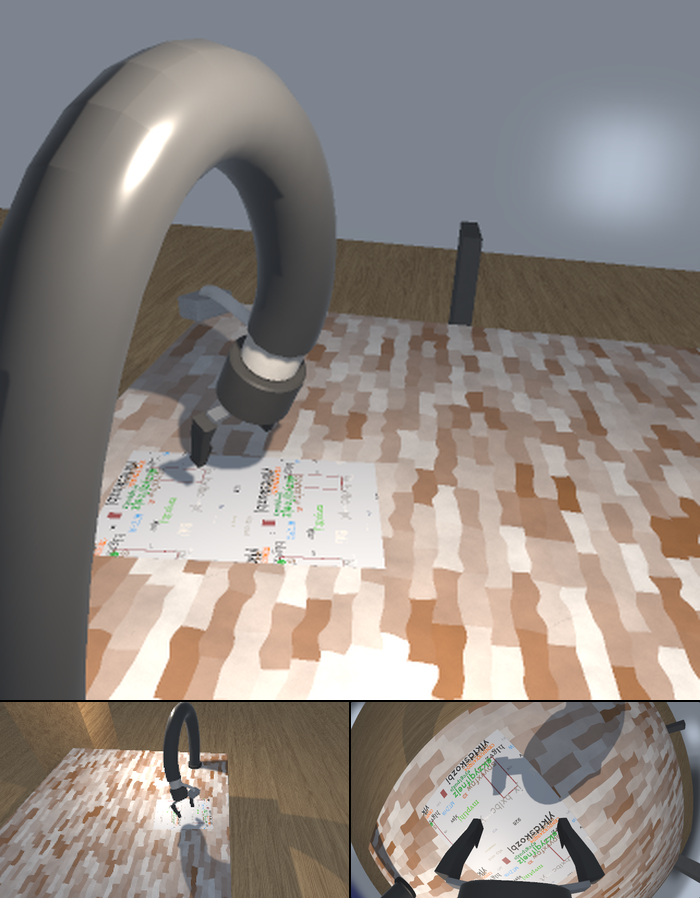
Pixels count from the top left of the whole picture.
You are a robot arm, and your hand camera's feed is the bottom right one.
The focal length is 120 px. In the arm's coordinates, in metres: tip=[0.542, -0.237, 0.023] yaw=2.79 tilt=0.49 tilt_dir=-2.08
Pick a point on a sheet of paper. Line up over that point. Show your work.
Sheet of paper: at (505, 815)
Spot straight below the gripper: (518, 814)
Gap right in the image ≈ -0.022 m
Gap up in the image ≈ -0.002 m
Image right, in the arm's axes = (cos(yaw), sin(yaw)) = (cos(2.79), sin(2.79)) = (-0.939, 0.344)
Image up, in the arm's axes = (-sin(yaw), cos(yaw)) = (-0.344, -0.939)
Move = gap right × image right + gap up × image up = -0.022 × (-0.939, 0.344) + (-0.002) × (-0.344, -0.939) = (0.021, -0.006) m
Target = tip + move = (0.542, -0.237) + (0.021, -0.006) = (0.563, -0.243) m
Distance to move = √(0.021² + (-0.006)²) = 0.022 m
Lined up to begin with (within 0.02 m)? 0.022 ≥ 0.02, so no
